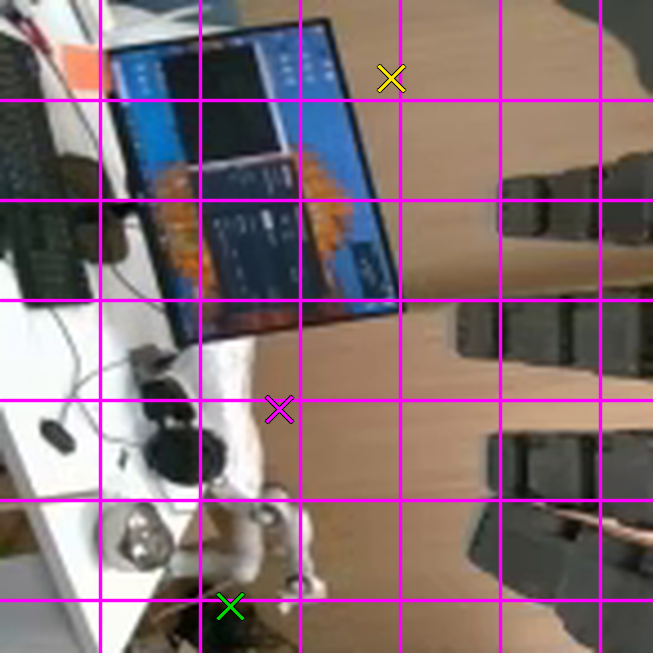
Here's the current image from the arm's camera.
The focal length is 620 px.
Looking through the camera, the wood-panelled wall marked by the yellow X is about 2.68 m away.
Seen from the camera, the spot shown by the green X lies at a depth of 3.24 m.
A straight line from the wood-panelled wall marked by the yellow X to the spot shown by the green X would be 2.68 m long.
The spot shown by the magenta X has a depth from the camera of 2.82 m.
